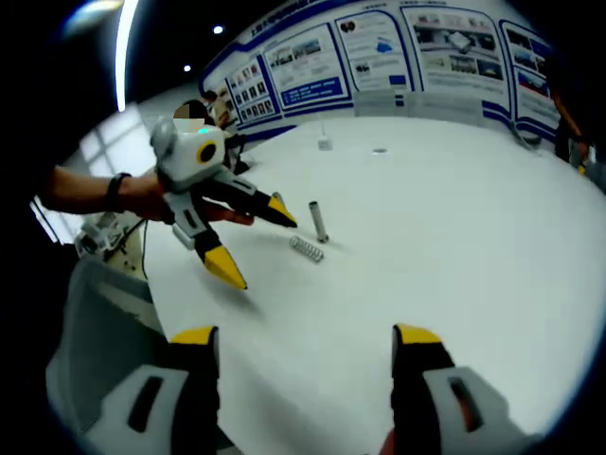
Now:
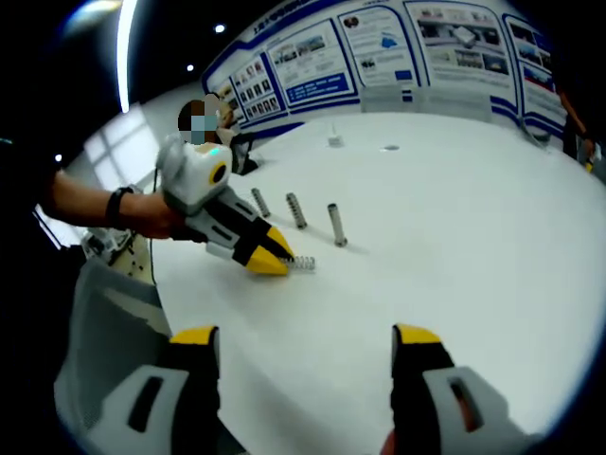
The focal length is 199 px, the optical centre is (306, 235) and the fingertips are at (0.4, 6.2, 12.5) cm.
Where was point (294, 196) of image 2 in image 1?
[279, 195]
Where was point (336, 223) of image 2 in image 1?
[318, 220]
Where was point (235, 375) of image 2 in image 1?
[230, 374]
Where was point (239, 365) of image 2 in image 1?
[231, 360]
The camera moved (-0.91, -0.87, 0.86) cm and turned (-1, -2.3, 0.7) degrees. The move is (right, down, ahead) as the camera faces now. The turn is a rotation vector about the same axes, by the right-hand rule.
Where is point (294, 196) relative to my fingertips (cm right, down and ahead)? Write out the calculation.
Same point in image 1: (279, 195)
Lens distortion: small
With the camera's turn undone = (279, 195) rotated by (1, 2.3, -0.7) degrees = (287, 192)
Parallax in x = 287 - 294 = -7 px, too small to triangulate
Estimated depth ≈ 27.1 cm
Right of the camera = (x - centre x) × depth / focal length = (294 - 306) × 27.1 / 199 = -1.6 cm
Down from the camera = (y - centre y) × depth / focal length = (196 - 235) × 27.1 / 199 = -5.3 cm
Offset = (right, down, depth) - fingertips = (-1.6, -5.3, 27.1) - (0.4, 6.2, 12.5) = (-2.0, -11.5, 14.6) cm
Between the fingers? no
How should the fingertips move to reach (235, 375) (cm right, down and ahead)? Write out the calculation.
Same point in image 1: (230, 374)
Lens distortion: too large to triangulate
Estimated depth ≈ 15.3 cm
Right of the camera ≈ -7.1 cm
Down from the camera ≈ 14.0 cm
Offset = (right, down, depth) - fingertips = (-7.1, 14.0, 15.3) - (0.4, 6.2, 12.5) = (-7.5, 7.8, 2.8) cm
Between the fingers? no
